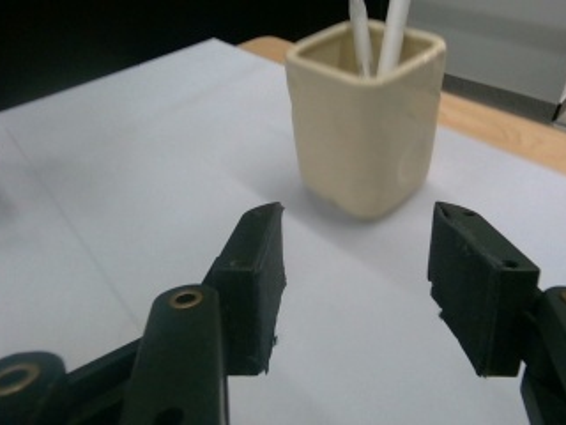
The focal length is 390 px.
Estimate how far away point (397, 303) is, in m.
0.225
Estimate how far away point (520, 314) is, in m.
0.072
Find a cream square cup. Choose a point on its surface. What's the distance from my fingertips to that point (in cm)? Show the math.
Where the fingertips would meet: pixel (353, 234), depth: about 11.2 cm
Cream square cup: pixel (365, 119), depth: about 21.2 cm
Forward = object depth - fingertip depth = 21.2 - 11.2 = 10.0 cm
Right of the fingertips: about 1.5 cm
Down from the fingertips: about -5.7 cm
Distance = sqrt(forward^2 + right^2 + down^2) = sqrt(10.0^2 + 1.5^2 + (-5.7)^2) = 11.6 cm
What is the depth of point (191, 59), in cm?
52.6
